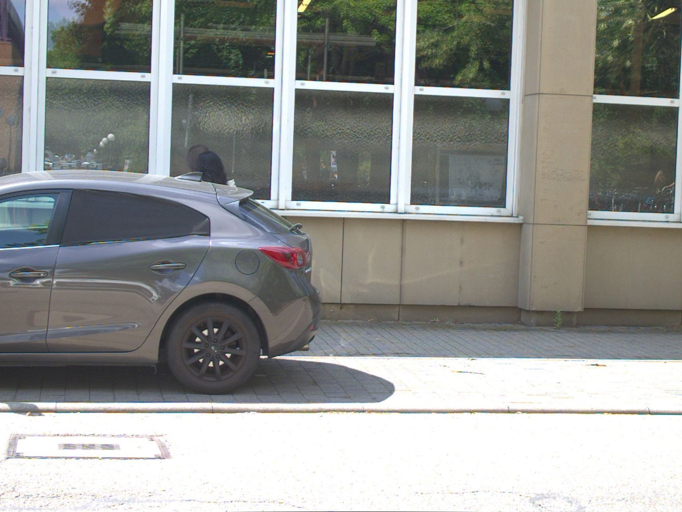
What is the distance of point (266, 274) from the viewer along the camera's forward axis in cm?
996

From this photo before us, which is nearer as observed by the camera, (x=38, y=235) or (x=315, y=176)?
(x=38, y=235)

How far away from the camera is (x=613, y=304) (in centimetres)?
1450

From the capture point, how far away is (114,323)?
977 centimetres

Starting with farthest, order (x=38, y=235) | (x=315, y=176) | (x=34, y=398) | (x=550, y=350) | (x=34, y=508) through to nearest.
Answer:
(x=315, y=176) > (x=550, y=350) > (x=38, y=235) > (x=34, y=398) > (x=34, y=508)

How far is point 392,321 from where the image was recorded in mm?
14203

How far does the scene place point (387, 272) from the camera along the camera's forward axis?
14.1 m

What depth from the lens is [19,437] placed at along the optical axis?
8.52 metres

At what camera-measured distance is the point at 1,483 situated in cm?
721

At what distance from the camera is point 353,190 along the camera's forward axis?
15.2 m

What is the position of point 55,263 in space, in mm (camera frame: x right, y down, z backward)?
(-1889, 45, -9670)

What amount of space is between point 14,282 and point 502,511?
4.06m

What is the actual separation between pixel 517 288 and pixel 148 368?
5.39m

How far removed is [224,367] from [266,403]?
1.29ft

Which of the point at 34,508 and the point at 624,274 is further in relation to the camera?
the point at 624,274

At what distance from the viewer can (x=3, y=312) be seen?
9.63 m

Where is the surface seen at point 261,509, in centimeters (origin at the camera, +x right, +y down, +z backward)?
(-37, 117, -680)

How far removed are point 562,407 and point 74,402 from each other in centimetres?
329

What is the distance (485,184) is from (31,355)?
22.6ft

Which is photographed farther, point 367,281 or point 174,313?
point 367,281

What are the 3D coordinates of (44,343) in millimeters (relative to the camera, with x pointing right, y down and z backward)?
(-1963, 573, -9686)

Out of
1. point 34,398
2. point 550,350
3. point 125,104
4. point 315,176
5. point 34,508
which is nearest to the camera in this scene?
point 34,508

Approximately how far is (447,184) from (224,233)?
225 inches
